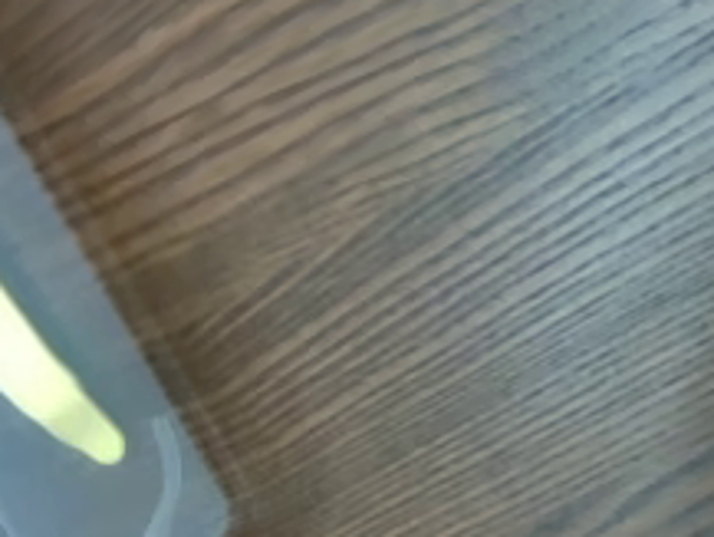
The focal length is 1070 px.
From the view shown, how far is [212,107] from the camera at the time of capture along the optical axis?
0.30 m

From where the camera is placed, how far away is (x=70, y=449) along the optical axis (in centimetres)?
32.5

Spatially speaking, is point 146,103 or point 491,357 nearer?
point 491,357

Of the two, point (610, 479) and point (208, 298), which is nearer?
point (610, 479)

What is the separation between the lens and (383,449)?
11.44 inches

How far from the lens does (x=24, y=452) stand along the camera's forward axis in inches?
13.15

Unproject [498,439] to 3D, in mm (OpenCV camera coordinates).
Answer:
(37, 45, 277)

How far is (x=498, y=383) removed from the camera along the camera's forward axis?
0.28 meters

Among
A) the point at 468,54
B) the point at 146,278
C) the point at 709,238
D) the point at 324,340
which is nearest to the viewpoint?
the point at 709,238

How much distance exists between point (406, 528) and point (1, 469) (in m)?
0.12

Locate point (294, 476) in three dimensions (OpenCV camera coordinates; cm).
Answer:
(-1.6, 5.7, 30.2)

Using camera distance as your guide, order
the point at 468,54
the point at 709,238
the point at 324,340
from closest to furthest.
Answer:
the point at 709,238
the point at 468,54
the point at 324,340

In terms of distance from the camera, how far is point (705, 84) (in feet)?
0.82

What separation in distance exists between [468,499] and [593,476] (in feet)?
0.11

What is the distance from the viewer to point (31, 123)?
0.33m

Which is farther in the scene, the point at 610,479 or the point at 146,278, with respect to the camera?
the point at 146,278

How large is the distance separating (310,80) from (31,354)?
0.11 metres

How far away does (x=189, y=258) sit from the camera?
12.22 inches

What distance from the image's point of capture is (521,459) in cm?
27.5

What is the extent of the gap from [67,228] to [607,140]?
0.15 m

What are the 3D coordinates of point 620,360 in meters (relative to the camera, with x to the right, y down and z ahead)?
(0.066, 0.023, 0.263)

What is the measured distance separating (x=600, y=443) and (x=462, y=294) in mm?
52

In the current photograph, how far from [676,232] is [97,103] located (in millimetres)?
163
